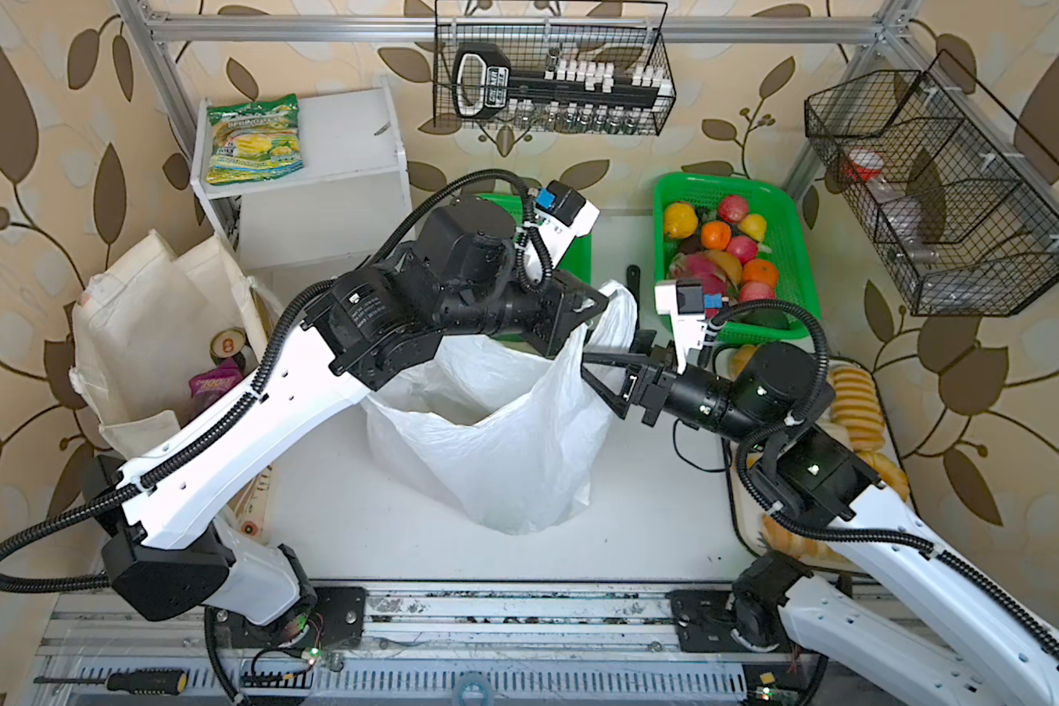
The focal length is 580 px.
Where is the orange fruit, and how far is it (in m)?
(716, 234), 1.106 m
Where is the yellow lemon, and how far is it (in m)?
(681, 220), 1.096 m
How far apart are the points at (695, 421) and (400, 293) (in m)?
0.330
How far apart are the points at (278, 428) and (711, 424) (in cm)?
42.3
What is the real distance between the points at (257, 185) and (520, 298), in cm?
48.4
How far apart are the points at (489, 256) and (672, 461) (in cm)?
33.4
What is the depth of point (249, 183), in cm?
80.7
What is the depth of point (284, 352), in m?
0.427
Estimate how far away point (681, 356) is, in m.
0.574
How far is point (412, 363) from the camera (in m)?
0.443
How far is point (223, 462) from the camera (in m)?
0.399
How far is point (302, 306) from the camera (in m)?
0.440
